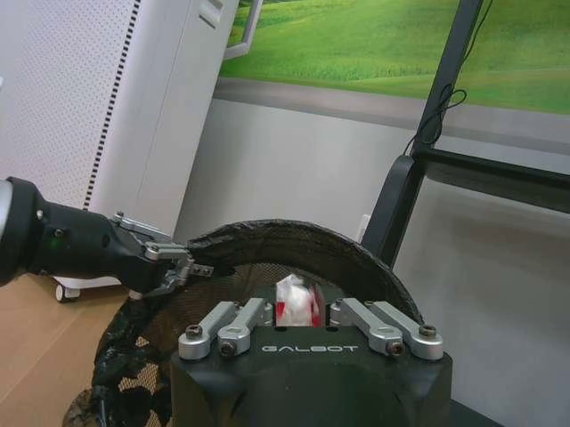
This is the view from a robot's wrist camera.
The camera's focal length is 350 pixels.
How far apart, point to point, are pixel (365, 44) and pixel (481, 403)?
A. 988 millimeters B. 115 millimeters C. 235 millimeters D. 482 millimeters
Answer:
A
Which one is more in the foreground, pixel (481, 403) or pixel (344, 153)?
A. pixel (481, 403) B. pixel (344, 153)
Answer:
A
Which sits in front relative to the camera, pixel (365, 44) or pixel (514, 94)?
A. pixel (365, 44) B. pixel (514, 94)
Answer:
B
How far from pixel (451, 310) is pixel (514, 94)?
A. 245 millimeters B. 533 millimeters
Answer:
B
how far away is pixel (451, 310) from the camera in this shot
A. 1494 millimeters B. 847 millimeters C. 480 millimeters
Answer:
B
